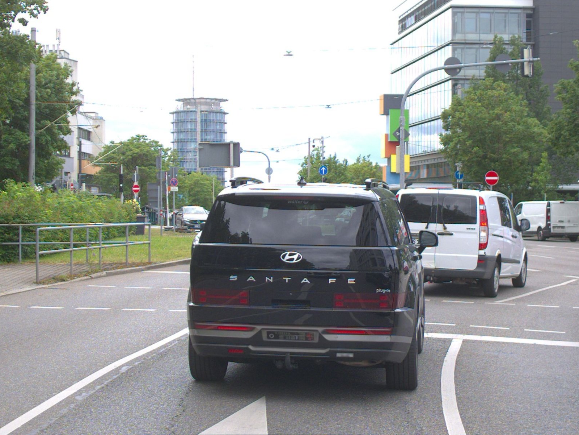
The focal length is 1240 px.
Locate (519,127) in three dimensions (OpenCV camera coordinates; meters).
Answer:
(13.46, -5.20, 72.80)

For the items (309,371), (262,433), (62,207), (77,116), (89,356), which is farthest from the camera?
(77,116)

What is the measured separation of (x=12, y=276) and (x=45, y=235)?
5265 mm

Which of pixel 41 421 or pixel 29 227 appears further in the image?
pixel 29 227

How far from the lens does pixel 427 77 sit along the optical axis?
1532 inches

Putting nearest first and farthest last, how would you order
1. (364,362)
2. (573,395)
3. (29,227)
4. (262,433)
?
(262,433), (364,362), (573,395), (29,227)

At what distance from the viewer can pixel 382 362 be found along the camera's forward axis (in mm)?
9064

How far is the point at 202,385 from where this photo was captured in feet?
33.2

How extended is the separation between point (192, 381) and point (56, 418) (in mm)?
1540

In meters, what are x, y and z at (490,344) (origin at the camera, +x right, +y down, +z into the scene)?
(2.33, 1.46, 14.45)

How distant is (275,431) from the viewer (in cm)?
842

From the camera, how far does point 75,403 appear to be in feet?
30.8

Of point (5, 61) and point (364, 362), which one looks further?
point (5, 61)

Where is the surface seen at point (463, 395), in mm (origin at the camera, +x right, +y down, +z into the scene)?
(1437, 1463, 10315)

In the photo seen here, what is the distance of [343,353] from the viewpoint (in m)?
9.04

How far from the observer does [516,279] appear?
925 inches

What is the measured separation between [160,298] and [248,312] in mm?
10460

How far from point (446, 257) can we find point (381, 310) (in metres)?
12.1

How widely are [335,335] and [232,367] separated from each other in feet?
2.77

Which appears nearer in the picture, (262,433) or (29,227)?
(262,433)

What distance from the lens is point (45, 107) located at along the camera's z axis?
216 ft

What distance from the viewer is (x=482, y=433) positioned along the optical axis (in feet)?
28.3

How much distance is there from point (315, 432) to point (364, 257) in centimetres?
138
